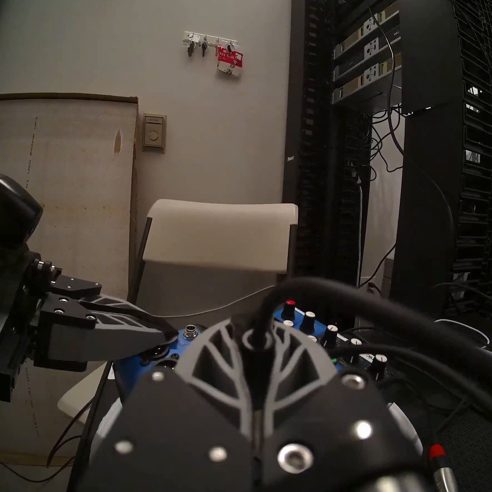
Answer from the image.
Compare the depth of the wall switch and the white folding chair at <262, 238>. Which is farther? The wall switch, it's more distant.
